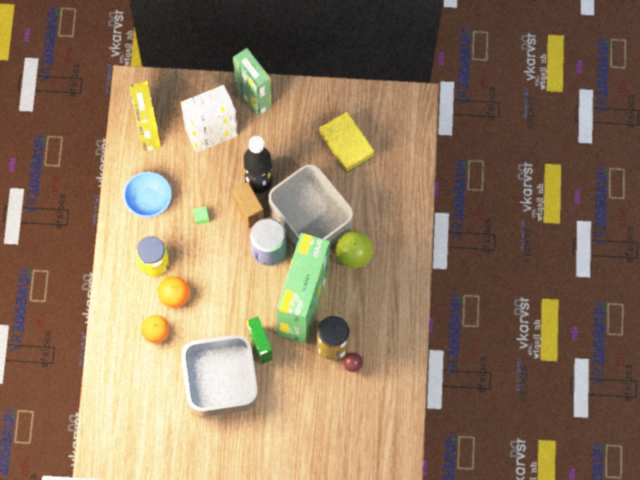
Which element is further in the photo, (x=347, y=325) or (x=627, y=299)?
(x=627, y=299)

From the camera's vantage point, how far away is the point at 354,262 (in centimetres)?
415.8

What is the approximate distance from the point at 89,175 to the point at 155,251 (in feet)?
3.104

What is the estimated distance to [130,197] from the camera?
4243 mm

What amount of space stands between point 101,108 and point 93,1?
0.306 m

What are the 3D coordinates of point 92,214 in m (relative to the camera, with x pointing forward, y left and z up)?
(4.975, 0.580, 0.065)

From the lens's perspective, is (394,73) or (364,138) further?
(394,73)

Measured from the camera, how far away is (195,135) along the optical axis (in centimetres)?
419.5

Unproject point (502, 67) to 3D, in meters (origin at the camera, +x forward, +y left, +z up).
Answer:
(5.112, -0.478, 0.452)

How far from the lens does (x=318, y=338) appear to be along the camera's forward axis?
13.322ft

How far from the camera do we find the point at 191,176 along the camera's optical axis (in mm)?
4274

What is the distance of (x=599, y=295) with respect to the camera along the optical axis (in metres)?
4.921

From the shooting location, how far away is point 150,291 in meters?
4.192

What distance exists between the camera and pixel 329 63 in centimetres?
497.4

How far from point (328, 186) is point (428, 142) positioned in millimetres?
260

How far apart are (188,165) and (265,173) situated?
215 millimetres
